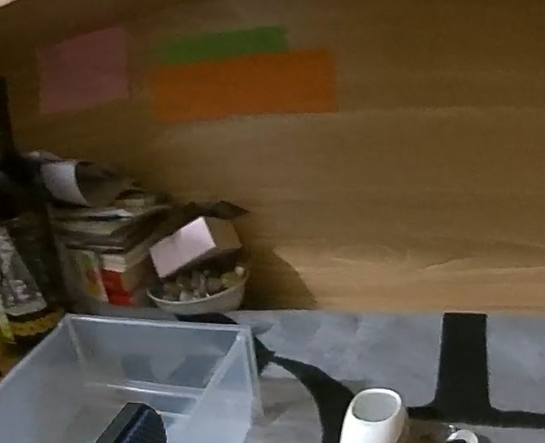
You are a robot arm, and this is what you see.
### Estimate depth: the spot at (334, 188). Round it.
Looks like 50 cm.

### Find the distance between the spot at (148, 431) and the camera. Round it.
It's 10 cm away.

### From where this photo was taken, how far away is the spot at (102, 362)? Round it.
About 38 cm from the camera.

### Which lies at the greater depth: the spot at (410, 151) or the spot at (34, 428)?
The spot at (410, 151) sits farther back.

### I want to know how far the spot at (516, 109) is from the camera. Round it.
That's 42 cm.

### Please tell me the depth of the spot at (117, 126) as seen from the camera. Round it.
Somewhere near 57 cm.

